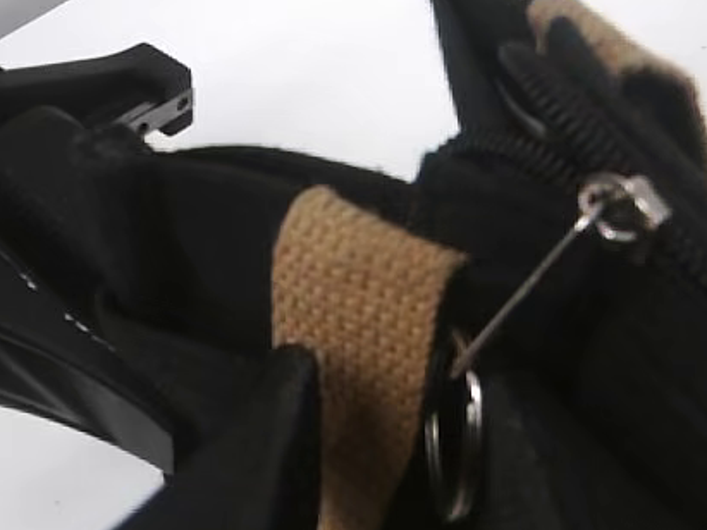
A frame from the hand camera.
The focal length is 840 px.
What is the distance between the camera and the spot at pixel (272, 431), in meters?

About 0.094 m

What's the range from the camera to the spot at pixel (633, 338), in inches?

About 3.7 in

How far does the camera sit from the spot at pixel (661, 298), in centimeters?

About 9.1 cm

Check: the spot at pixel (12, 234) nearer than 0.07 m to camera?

Nope

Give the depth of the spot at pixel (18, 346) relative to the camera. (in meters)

About 0.159 m

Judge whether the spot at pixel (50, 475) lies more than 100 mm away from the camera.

Yep

